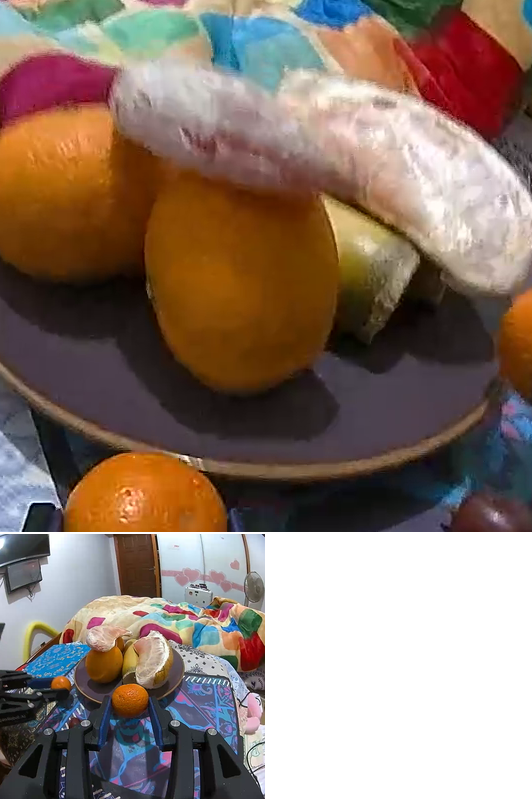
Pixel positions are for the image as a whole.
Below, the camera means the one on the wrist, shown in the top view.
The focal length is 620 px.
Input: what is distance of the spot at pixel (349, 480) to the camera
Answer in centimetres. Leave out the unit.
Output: 16.4
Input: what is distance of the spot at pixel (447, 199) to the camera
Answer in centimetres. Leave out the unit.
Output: 19.3
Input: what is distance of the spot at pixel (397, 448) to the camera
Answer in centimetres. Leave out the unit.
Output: 14.8
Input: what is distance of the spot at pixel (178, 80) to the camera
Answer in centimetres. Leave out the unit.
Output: 13.8
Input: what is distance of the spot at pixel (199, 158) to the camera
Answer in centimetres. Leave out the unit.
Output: 13.6
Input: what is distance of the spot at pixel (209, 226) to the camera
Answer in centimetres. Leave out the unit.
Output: 14.5
